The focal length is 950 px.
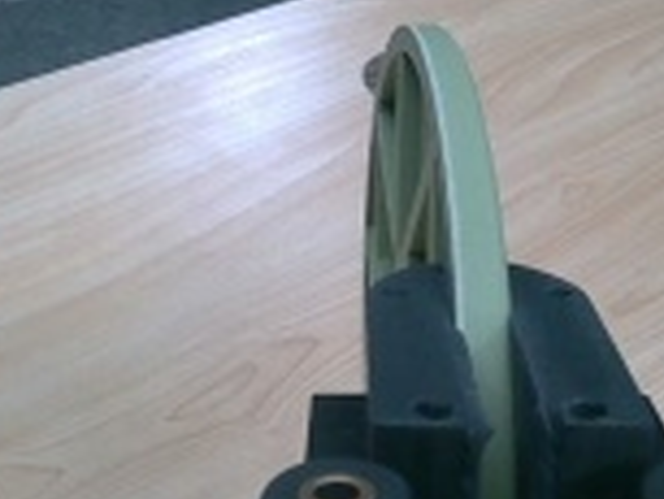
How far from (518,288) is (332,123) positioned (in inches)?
13.07

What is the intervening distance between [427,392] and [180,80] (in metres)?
0.38

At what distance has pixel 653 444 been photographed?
7.7 cm

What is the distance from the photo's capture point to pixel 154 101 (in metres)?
0.43

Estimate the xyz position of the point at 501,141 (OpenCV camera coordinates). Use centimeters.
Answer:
(7.8, -4.9, 43.3)

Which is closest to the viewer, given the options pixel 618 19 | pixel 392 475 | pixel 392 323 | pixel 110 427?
pixel 392 475

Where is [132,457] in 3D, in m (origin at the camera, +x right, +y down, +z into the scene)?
(-0.064, 0.067, 0.301)

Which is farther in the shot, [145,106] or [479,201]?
[145,106]

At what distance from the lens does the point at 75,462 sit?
0.979ft

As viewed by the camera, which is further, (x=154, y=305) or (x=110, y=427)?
(x=154, y=305)

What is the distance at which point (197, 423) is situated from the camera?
1.026 ft

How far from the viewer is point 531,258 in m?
0.38

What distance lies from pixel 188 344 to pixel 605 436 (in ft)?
0.88

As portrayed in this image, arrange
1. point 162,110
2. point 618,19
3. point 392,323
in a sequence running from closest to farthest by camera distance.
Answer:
point 392,323 → point 162,110 → point 618,19

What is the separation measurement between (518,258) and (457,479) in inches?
12.30

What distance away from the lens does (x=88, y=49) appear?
4.575ft

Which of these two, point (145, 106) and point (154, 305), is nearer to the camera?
point (154, 305)

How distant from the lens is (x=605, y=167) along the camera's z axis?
0.43 meters

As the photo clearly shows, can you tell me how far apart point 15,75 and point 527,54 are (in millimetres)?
1018

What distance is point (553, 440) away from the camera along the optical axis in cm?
7.7

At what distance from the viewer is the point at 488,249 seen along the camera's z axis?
0.10 meters

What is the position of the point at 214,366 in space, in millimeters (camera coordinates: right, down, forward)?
(-41, 41, 330)

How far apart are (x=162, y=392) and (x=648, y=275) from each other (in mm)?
201
